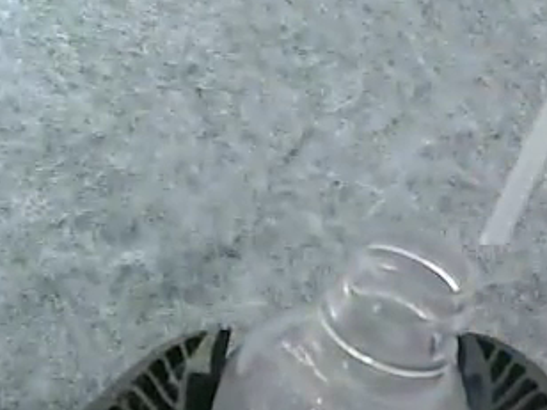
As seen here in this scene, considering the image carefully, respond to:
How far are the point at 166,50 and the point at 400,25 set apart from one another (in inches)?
3.98

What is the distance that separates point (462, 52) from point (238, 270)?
145 millimetres

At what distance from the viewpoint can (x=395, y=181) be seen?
0.989 feet

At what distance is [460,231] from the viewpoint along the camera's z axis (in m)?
0.297

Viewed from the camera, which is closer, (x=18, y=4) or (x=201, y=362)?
(x=201, y=362)

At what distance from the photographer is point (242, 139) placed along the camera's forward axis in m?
0.302

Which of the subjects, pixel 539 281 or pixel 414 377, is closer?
pixel 414 377

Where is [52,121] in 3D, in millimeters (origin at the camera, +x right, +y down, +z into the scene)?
(-76, -29, 291)

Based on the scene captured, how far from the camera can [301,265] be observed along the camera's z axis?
28.0 cm

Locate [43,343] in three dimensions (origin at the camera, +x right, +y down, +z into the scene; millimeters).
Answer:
(-68, 41, 253)

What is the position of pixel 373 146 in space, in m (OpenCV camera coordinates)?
(0.039, -0.023, 0.307)

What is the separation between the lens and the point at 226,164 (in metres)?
0.294

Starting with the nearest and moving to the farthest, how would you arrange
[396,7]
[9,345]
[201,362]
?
[201,362], [9,345], [396,7]

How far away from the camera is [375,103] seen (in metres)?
0.320

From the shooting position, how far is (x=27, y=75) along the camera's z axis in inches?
11.76

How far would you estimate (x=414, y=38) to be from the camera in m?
0.340

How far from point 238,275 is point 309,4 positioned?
0.130 metres

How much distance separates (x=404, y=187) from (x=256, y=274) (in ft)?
0.223

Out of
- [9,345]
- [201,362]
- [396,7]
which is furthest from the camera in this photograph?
[396,7]

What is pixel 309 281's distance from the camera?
0.908ft

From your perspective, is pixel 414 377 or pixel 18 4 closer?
pixel 414 377

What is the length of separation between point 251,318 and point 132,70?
10.7 centimetres

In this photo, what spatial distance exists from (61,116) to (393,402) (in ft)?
0.667
